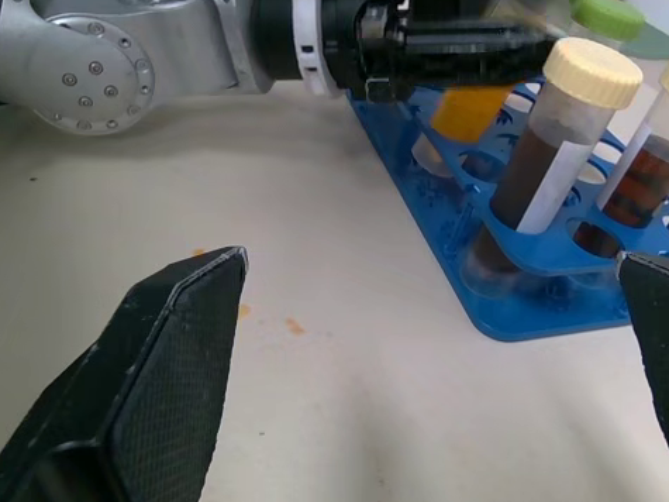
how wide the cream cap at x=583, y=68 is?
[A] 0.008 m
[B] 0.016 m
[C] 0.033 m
[C]
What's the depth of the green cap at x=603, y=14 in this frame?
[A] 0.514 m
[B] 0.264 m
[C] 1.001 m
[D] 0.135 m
[B]
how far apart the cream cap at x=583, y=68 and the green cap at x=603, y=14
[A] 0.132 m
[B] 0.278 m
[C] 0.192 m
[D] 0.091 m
[D]
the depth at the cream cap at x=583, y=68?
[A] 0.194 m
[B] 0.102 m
[A]
